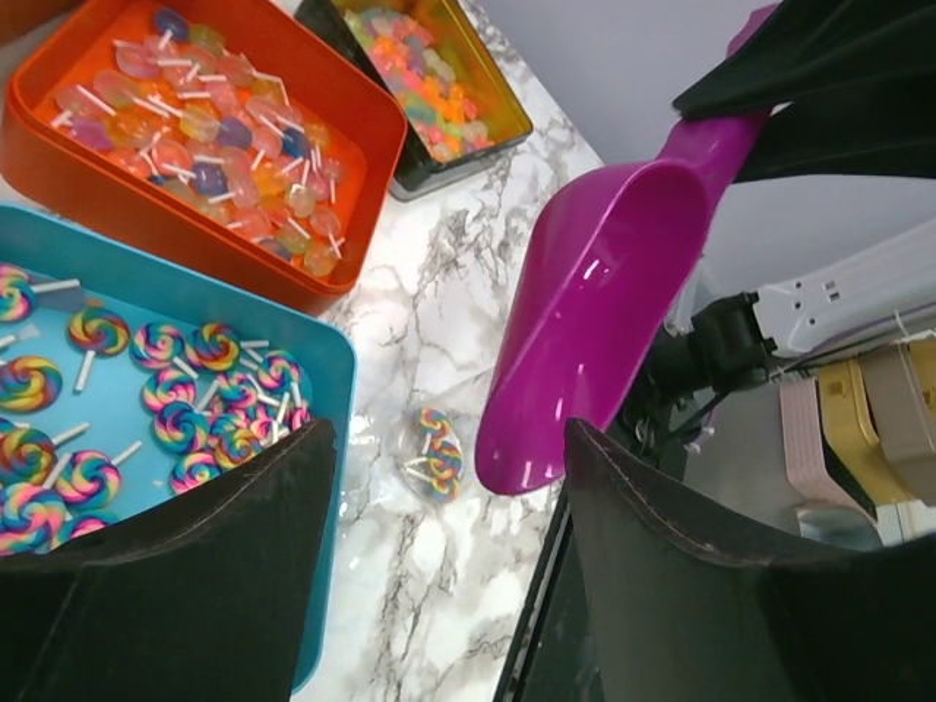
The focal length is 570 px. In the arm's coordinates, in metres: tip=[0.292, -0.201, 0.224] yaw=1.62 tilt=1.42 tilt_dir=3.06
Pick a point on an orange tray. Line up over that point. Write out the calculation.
Orange tray: at (53, 168)
Spot straight below the gripper: (208, 545)
Offset right in the image ≈ -0.117 m
Offset up in the image ≈ 0.155 m
Image right, in the arm's axes = (cos(yaw), sin(yaw)) = (cos(1.62), sin(1.62)) = (-0.049, 0.999)
Image up, in the arm's axes = (-sin(yaw), cos(yaw)) = (-0.999, -0.049)
Move = offset right * image right + offset up * image up = -0.117 * (-0.049, 0.999) + 0.155 * (-0.999, -0.049) = (-0.149, -0.124) m
New position = tip + move = (0.292, -0.201) + (-0.149, -0.124) = (0.143, -0.325) m
Length of the move = sqrt((-0.149)^2 + (-0.124)^2) = 0.194 m
Lined up before moving (within 0.02 m)? 0.194 >= 0.02, so no
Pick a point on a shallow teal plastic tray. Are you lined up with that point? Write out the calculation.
Shallow teal plastic tray: at (144, 288)
Spot straight below the gripper: (208, 545)
Offset right in the image ≈ -0.063 m
Offset up in the image ≈ 0.115 m
Image right, in the arm's axes = (cos(yaw), sin(yaw)) = (cos(1.62), sin(1.62)) = (-0.049, 0.999)
Image up, in the arm's axes = (-sin(yaw), cos(yaw)) = (-0.999, -0.049)
Move = offset right * image right + offset up * image up = -0.063 * (-0.049, 0.999) + 0.115 * (-0.999, -0.049) = (-0.112, -0.069) m
New position = tip + move = (0.292, -0.201) + (-0.112, -0.069) = (0.180, -0.270) m
Length of the move = sqrt((-0.112)^2 + (-0.069)^2) = 0.132 m
Lined up (within 0.02 m)? 0.132 >= 0.02, so no
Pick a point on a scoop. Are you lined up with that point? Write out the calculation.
Scoop: at (619, 237)
Spot straight below the gripper: (208, 545)
Offset right in the image ≈ 0.057 m
Offset up in the image ≈ 0.078 m
Image right, in the arm's axes = (cos(yaw), sin(yaw)) = (cos(1.62), sin(1.62)) = (-0.049, 0.999)
Image up, in the arm's axes = (-sin(yaw), cos(yaw)) = (-0.999, -0.049)
Move = offset right * image right + offset up * image up = 0.057 * (-0.049, 0.999) + 0.078 * (-0.999, -0.049) = (-0.081, 0.053) m
New position = tip + move = (0.292, -0.201) + (-0.081, 0.053) = (0.211, -0.148) m
Length of the move = sqrt((-0.081)^2 + 0.053^2) = 0.097 m
Lined up (within 0.02 m)? 0.097 >= 0.02, so no
